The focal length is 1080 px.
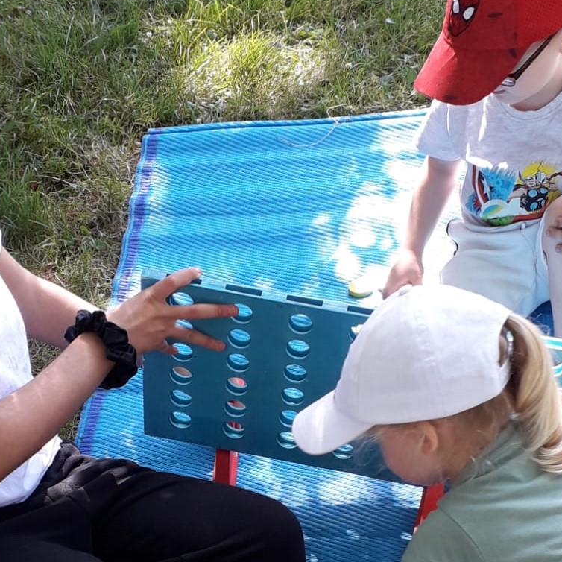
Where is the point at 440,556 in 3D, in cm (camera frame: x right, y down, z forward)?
(23, 40, 154)

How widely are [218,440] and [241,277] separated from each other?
53cm

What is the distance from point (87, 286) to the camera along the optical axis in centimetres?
270

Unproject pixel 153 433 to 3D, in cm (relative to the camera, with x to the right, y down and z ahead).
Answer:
(-26, 32, 222)

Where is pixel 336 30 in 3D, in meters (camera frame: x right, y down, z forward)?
(0.17, -0.76, 3.41)

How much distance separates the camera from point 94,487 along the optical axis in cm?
184

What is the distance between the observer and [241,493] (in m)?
1.91

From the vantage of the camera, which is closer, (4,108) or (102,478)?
(102,478)

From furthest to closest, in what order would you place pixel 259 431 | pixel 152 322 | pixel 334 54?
pixel 334 54 > pixel 259 431 > pixel 152 322

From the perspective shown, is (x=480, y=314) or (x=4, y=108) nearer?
(x=480, y=314)

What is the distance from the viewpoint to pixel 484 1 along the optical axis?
1.93 meters

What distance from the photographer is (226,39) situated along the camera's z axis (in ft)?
11.1

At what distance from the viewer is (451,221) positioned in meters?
2.38

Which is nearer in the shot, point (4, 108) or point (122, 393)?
point (122, 393)

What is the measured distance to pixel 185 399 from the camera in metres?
2.10

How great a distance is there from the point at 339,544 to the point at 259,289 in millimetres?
569

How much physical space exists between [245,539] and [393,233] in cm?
108

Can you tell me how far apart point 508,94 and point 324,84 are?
119 cm

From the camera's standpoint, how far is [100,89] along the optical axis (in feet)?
10.6

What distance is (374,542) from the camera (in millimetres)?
2075

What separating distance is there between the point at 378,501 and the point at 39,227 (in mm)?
1244

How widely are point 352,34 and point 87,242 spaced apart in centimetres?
112

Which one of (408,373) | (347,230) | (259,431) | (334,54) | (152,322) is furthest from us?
(334,54)
